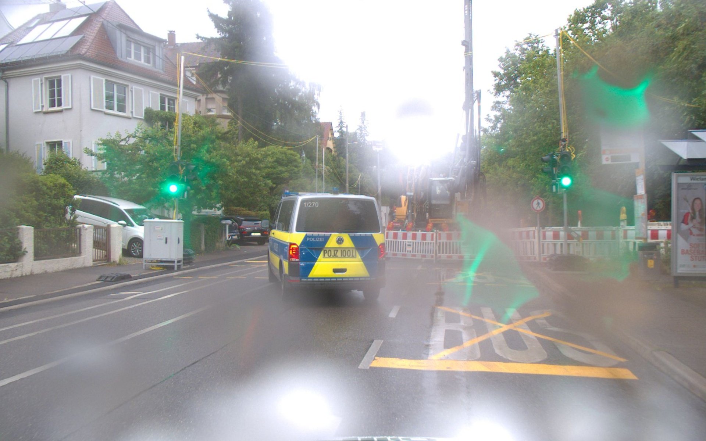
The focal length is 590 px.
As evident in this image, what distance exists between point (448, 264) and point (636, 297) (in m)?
9.95

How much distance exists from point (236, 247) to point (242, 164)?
24.0 feet

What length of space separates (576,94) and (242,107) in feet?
85.2

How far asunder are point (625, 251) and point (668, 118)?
417 centimetres

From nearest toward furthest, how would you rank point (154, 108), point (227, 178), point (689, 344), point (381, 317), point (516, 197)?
1. point (689, 344)
2. point (381, 317)
3. point (227, 178)
4. point (154, 108)
5. point (516, 197)

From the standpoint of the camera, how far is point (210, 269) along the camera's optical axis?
17574 millimetres

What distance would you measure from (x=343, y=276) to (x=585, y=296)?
4.57 m

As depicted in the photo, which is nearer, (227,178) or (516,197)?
(227,178)

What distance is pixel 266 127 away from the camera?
4278cm

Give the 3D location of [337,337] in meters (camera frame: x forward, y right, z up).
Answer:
(7.84, -0.28, -1.52)

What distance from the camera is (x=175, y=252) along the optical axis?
16.5 m

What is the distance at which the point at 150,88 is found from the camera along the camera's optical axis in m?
32.6

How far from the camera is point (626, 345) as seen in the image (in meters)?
7.37

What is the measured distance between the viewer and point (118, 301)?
10816mm

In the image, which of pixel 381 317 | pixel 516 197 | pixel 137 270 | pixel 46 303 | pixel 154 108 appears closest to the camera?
pixel 381 317

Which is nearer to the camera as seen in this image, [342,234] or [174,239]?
[342,234]

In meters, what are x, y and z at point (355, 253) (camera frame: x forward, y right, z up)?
(10.15, -0.06, -0.59)

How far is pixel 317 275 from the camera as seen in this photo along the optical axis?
10023 mm

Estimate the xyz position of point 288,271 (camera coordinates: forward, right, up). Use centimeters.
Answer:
(1032, -123, -90)

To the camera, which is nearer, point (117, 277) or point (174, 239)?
point (117, 277)

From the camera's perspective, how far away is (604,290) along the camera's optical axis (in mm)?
11606

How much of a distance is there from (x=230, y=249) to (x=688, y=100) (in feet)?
60.4

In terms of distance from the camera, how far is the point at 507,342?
759 cm
